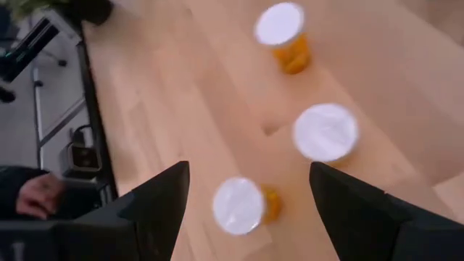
how wide the white cap located at 239,205 is? [centimetres] Leave out the unit.
4.4

